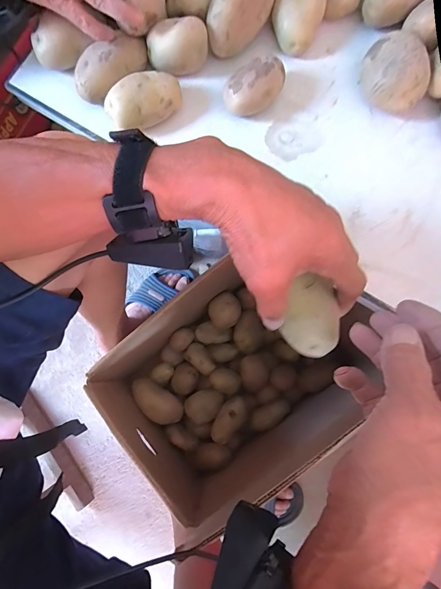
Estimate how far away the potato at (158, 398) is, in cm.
64.9
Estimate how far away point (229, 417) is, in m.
0.62
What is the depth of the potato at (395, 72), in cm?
32.5
